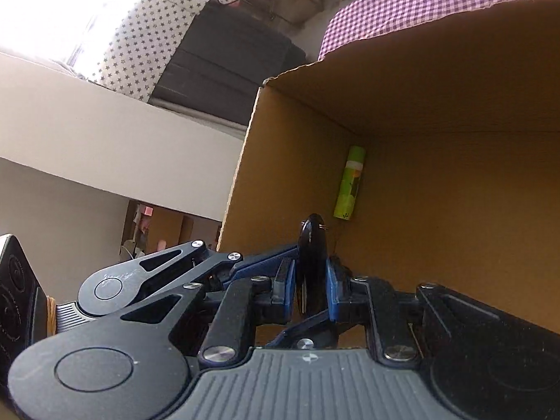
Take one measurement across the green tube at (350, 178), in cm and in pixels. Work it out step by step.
Real span ≈ 6.5 cm
Opposite edges: (341, 218), (358, 146)
Span in the image = √((358 − 341)² + (218 − 146)²) = 74 px
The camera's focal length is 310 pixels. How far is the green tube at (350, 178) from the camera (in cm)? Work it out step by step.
Distance = focal length × real span ÷ span in the image = 310 × 6.5 ÷ 74 = 27.2 cm
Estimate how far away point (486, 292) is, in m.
0.165
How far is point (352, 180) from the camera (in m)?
0.266
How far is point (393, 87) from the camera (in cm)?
16.8
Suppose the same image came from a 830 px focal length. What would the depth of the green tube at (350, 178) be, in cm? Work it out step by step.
Distance = focal length × real span ÷ span in the image = 830 × 6.5 ÷ 74 = 72.9 cm
